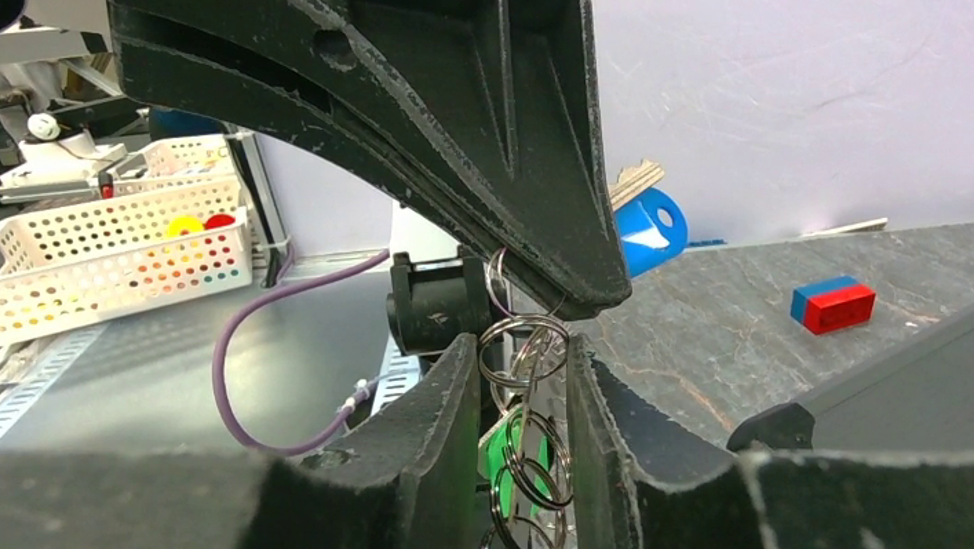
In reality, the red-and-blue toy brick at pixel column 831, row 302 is 49 mm wide.
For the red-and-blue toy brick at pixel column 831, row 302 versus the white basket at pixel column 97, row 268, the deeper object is the white basket.
